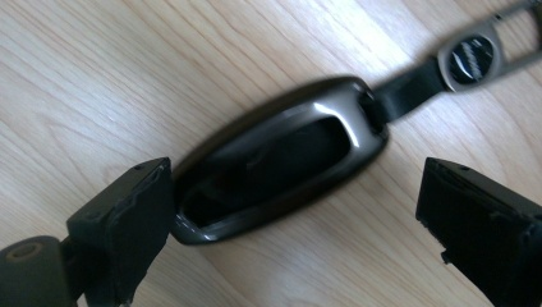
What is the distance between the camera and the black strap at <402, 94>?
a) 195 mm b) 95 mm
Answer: b) 95 mm
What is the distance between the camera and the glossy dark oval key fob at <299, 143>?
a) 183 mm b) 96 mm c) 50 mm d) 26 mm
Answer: b) 96 mm
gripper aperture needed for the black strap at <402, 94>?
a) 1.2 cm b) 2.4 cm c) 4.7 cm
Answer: a) 1.2 cm
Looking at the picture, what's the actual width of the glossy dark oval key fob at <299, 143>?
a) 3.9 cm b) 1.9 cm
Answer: a) 3.9 cm
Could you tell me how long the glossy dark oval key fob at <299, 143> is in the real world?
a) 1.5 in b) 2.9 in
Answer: b) 2.9 in
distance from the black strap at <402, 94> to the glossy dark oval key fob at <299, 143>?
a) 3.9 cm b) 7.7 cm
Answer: a) 3.9 cm
